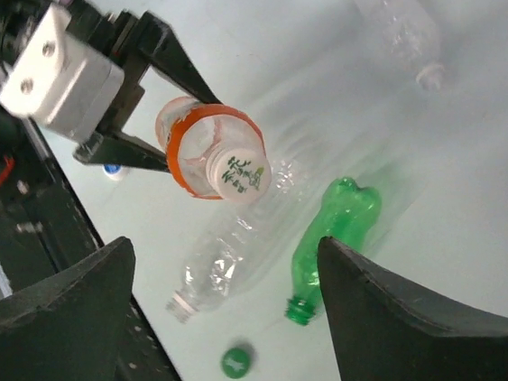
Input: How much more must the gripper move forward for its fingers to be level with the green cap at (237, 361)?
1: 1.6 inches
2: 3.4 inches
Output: 1
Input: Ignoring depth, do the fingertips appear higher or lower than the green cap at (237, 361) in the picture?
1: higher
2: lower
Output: 1
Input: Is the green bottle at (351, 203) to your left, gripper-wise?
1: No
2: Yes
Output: 1
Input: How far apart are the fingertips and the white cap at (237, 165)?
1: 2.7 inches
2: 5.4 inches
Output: 1
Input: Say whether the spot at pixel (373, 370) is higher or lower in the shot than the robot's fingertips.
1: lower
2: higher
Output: 1
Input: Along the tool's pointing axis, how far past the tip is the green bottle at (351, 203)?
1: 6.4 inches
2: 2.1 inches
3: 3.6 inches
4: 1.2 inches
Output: 1
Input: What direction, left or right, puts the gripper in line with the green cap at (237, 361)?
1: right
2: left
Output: 1
